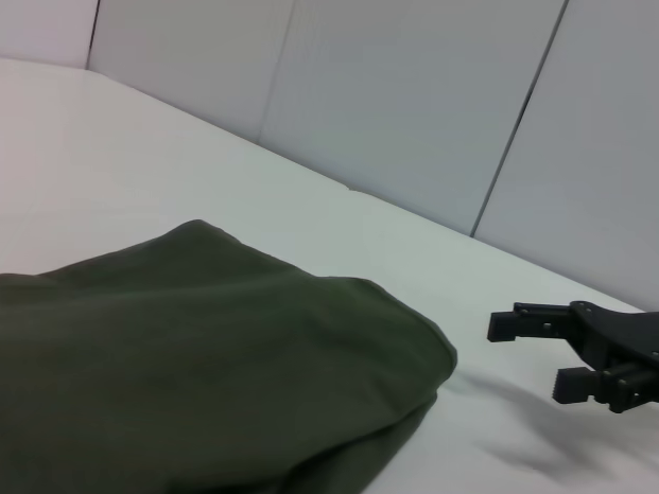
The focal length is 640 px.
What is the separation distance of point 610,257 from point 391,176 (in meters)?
0.308

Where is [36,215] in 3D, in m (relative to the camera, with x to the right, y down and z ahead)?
(-0.225, -0.024, 0.499)

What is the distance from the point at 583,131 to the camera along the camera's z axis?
2.637 ft

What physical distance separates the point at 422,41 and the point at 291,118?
0.767 feet

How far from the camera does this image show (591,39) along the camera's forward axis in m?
0.784

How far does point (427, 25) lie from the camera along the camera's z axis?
0.877 m

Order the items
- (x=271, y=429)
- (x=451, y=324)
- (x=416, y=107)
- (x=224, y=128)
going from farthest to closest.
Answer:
(x=224, y=128), (x=416, y=107), (x=451, y=324), (x=271, y=429)

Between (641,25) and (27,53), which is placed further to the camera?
(27,53)

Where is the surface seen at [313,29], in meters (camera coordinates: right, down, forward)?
(-0.024, -0.323, 0.963)

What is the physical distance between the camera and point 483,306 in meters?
0.617

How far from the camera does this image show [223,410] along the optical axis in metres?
0.325

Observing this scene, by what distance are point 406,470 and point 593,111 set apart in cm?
60.6

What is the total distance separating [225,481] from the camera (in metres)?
0.281

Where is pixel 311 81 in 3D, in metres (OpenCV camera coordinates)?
(-0.027, -0.250, 0.976)

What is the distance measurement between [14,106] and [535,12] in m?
0.648

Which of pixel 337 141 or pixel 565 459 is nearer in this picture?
pixel 565 459

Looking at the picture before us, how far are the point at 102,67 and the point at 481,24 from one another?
699mm

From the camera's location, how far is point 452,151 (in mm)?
882

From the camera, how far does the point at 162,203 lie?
62.2 centimetres

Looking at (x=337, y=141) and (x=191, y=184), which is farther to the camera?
(x=337, y=141)

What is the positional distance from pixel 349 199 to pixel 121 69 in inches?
22.07

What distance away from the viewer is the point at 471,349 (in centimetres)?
51.2

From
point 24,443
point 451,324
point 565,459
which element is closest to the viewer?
point 24,443
